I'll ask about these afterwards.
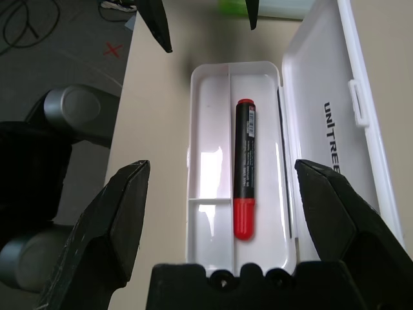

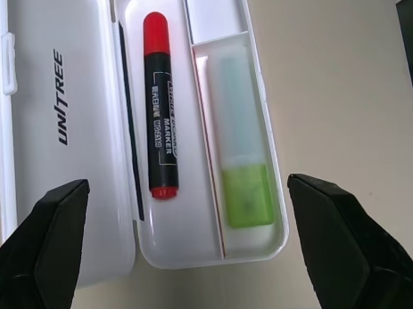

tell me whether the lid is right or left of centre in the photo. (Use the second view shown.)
left

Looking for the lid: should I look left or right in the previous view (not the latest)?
right

